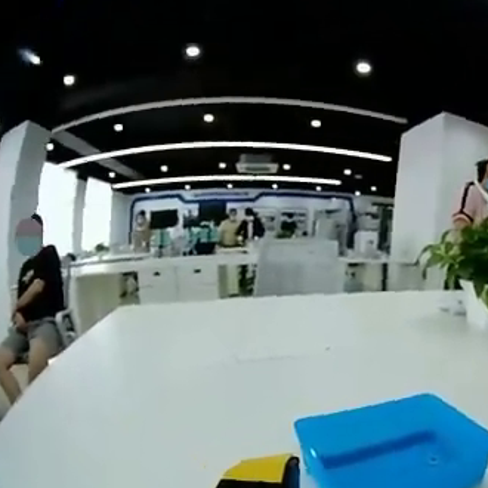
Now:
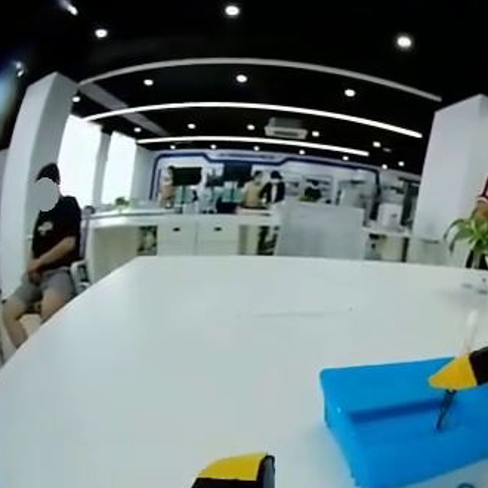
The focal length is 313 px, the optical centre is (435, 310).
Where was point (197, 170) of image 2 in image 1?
[173, 212]
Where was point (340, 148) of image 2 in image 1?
[312, 179]
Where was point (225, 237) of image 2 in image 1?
[205, 279]
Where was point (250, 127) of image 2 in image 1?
[222, 166]
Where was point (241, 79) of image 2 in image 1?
[208, 118]
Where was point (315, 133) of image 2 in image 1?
[286, 166]
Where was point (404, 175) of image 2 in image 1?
[377, 199]
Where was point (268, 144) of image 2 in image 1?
[240, 180]
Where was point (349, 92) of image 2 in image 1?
[315, 122]
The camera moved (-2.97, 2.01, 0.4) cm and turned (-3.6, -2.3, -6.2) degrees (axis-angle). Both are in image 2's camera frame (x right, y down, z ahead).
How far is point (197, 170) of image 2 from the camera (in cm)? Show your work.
Match in image 1: (173, 212)
Lens distortion: too large to triangulate
Depth by eye ≈ 343.0 cm
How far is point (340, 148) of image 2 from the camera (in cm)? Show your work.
Match in image 1: (312, 179)
Lens distortion: too large to triangulate
Depth by eye ≈ 443.8 cm
